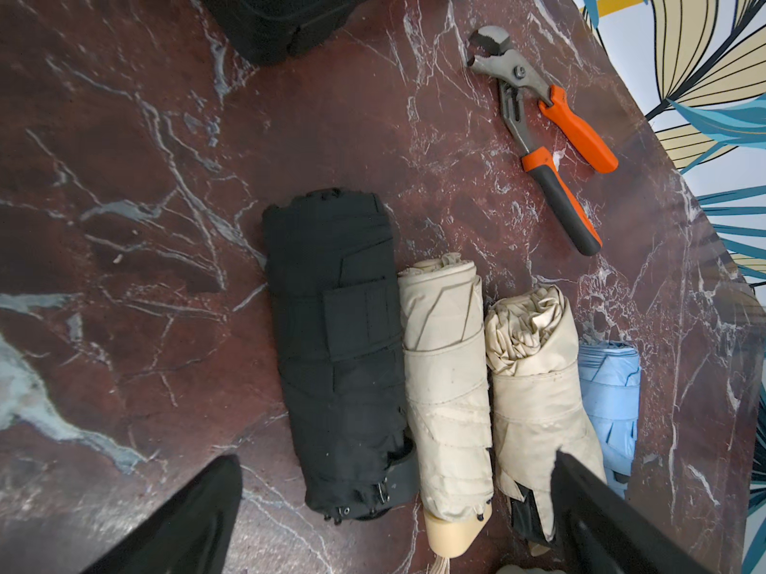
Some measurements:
sideways + vertical offset from gripper axis to the beige umbrella near <442, 283>
[inches]
1.0 inches to the right, 0.5 inches up
The beige umbrella near <442, 283> — how far ahead of the fingertips along the approach axis? [inches]
3.6 inches
